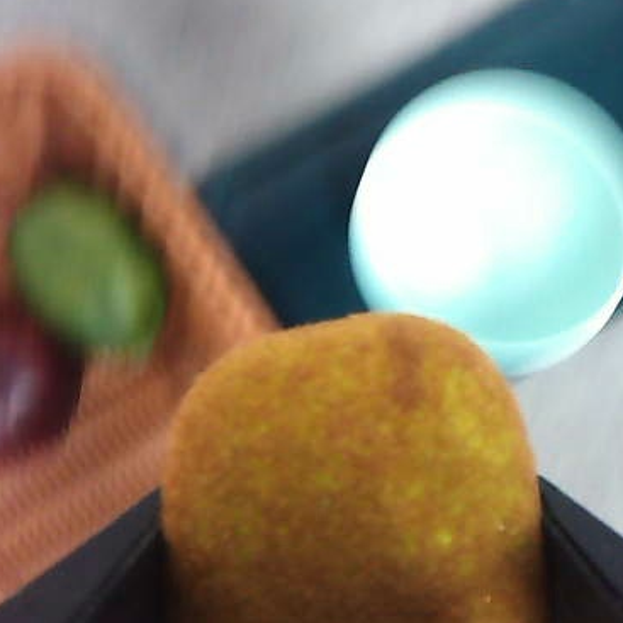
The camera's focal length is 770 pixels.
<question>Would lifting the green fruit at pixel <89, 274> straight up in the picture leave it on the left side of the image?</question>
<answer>yes</answer>
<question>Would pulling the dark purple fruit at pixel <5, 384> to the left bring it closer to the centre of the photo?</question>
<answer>no</answer>
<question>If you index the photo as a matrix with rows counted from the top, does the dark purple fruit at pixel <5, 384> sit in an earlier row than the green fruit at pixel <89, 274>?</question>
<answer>no</answer>
